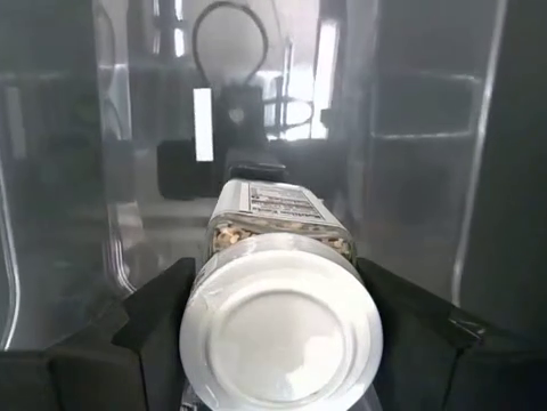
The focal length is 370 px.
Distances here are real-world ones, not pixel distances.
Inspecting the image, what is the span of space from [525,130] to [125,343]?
9.51 inches

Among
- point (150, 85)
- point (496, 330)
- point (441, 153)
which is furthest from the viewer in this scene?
point (441, 153)

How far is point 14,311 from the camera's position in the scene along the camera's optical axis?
8.39 inches

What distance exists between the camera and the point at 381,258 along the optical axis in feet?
0.76

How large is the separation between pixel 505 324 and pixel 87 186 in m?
0.28

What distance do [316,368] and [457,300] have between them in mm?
194

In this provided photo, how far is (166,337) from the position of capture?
7.4 cm

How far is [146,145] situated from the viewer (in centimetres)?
19.7

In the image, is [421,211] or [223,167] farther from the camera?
[421,211]

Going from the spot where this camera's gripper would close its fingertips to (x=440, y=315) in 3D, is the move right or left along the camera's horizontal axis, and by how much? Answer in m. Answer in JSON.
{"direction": "right", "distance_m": 0.031}

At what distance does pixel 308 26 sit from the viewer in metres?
0.19

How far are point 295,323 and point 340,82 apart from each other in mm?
155

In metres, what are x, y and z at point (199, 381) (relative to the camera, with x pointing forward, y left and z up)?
(0.081, 0.017, -0.040)

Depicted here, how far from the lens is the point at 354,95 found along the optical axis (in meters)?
0.20

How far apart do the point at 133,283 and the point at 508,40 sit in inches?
9.81

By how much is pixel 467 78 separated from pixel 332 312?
18.4 cm

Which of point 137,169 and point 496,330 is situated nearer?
point 496,330

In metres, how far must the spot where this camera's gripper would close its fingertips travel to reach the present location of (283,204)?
0.02

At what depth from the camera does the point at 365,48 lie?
0.655ft

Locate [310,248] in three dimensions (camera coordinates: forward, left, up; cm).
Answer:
(8.4, -0.8, -1.0)

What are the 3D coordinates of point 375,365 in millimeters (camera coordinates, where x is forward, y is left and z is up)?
(84, -23, -36)

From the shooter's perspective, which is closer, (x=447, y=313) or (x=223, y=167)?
(x=447, y=313)

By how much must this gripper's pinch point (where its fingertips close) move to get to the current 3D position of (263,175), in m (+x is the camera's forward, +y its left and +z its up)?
(0.099, 0.006, 0.037)

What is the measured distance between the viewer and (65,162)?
0.20 meters

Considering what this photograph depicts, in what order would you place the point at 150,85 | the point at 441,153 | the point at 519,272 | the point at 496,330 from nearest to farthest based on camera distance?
the point at 496,330
the point at 150,85
the point at 441,153
the point at 519,272

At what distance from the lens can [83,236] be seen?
206 mm

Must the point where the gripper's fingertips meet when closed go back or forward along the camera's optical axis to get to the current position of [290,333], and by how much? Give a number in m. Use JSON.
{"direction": "back", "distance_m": 0.029}
